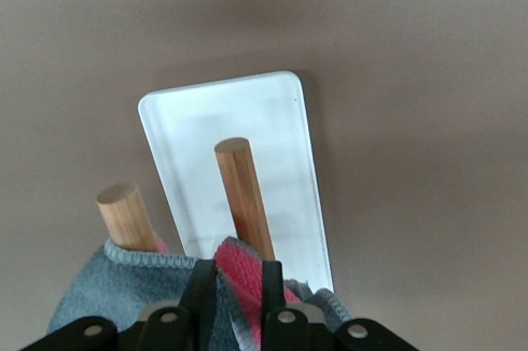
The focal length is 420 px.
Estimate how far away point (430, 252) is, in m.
0.313
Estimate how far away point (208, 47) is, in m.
0.258
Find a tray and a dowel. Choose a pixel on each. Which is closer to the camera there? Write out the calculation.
Tray: pixel (239, 107), depth ~ 26.9 cm
Dowel: pixel (245, 198), depth ~ 17.9 cm
Compare the depths: 17.9 < 26.9
Answer: dowel
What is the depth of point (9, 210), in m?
0.318
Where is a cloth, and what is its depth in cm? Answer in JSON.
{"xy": [115, 290], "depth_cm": 15.7}
